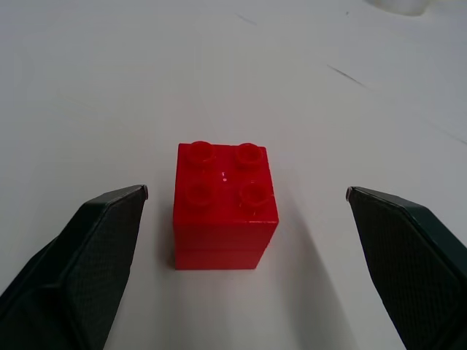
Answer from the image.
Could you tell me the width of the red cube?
3.2 cm.
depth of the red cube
9.1 cm.
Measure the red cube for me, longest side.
4.8 cm.
